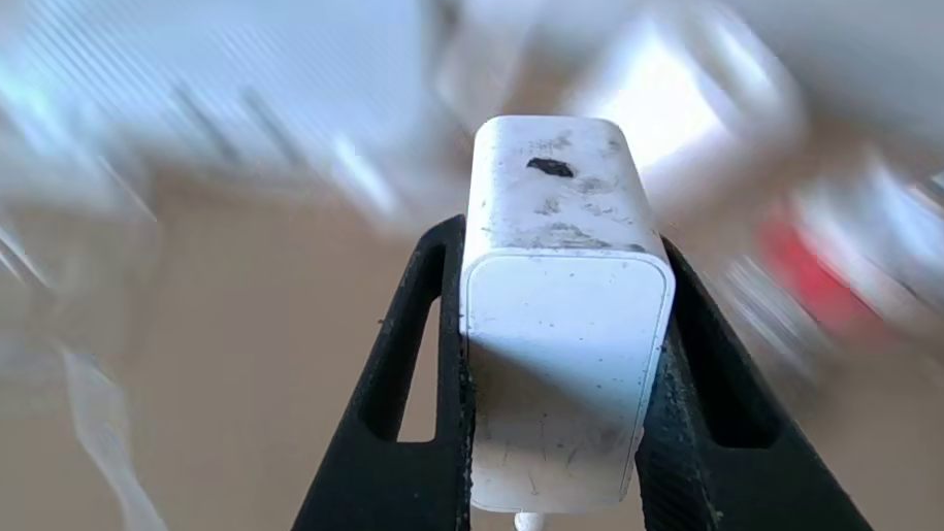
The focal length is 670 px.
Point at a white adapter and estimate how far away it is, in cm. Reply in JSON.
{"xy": [566, 279], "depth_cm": 9.3}
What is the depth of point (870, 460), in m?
0.420
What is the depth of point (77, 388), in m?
0.283
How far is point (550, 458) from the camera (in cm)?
11.2
